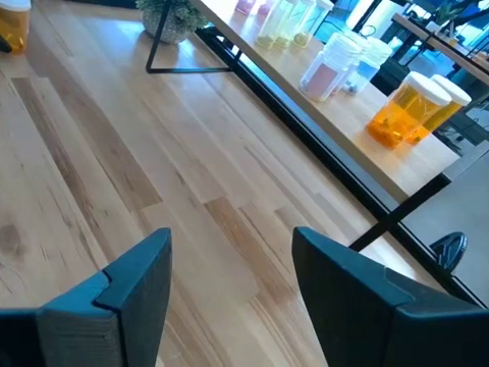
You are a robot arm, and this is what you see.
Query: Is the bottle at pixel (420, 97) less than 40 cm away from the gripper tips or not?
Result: yes
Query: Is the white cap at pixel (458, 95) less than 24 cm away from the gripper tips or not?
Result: no
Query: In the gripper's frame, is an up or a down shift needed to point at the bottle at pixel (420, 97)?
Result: up
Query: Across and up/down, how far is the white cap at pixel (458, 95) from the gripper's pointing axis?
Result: right: 25.0 cm, up: 2.3 cm
